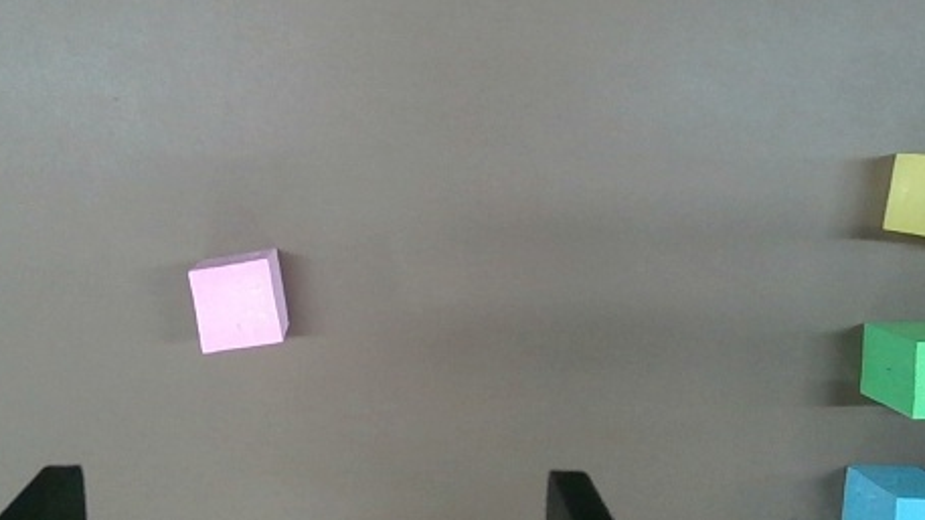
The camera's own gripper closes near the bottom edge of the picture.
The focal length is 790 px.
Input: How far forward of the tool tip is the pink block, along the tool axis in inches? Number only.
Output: 15.9
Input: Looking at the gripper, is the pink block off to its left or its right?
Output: left
